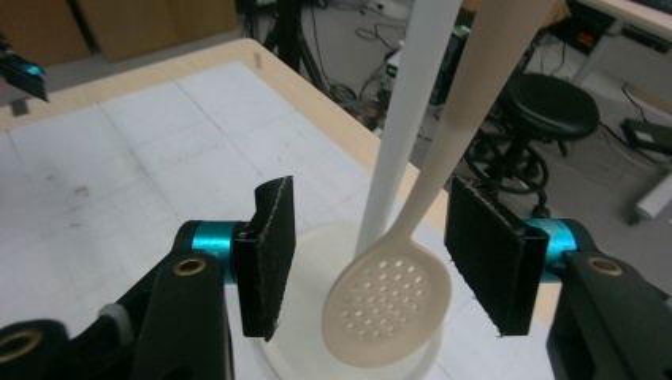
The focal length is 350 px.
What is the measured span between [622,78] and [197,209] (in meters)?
2.439

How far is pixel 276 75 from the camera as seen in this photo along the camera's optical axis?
2.202ft

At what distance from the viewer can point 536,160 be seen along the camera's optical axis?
1373 mm

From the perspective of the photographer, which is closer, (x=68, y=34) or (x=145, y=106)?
(x=145, y=106)

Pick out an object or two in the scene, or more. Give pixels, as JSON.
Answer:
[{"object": "spoon", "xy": [393, 304]}]

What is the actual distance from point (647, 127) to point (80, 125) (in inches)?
85.13

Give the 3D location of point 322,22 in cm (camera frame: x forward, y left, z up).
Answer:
(211.3, 7.4, 103.7)

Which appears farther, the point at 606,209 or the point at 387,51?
the point at 387,51

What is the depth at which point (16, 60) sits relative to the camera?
1.096 feet

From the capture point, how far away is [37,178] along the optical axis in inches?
17.67

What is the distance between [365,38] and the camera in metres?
2.048

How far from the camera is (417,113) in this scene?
0.170 m

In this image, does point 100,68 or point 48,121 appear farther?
point 100,68

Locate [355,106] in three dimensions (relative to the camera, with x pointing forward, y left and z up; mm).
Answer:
(1569, -97, 384)

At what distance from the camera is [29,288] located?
360 millimetres

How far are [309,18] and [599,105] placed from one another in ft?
5.616

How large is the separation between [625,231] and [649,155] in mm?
555

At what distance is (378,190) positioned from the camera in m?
0.218
